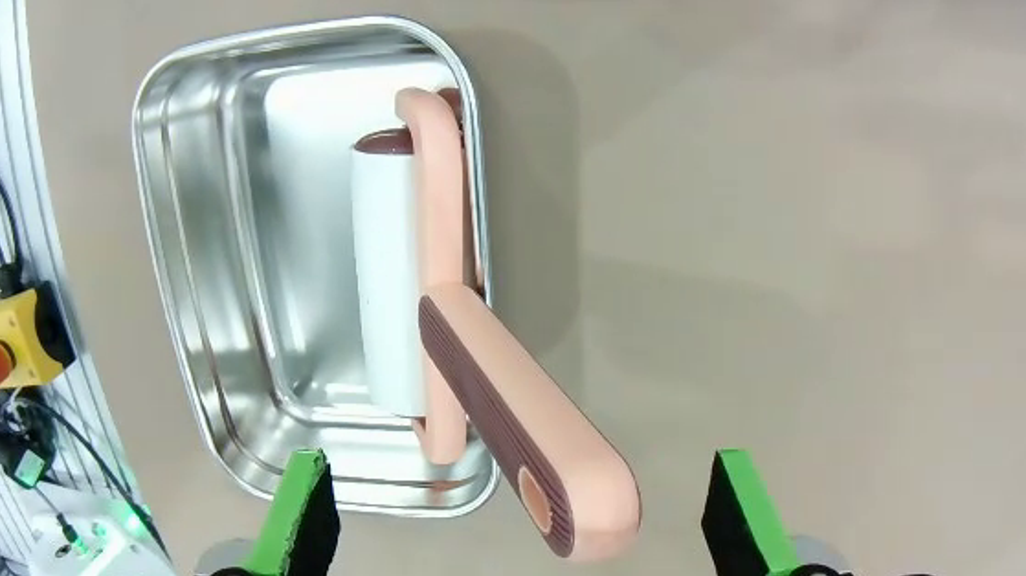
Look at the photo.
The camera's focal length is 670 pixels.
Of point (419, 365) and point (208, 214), point (419, 365) is higher.
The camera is 25.1 cm above the table.
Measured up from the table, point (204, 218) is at 2.7 cm.
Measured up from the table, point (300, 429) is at 1.6 cm.
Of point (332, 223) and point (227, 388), point (332, 223) is lower.
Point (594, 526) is 15.5 cm above the table.
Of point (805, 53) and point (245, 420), point (805, 53) is lower.
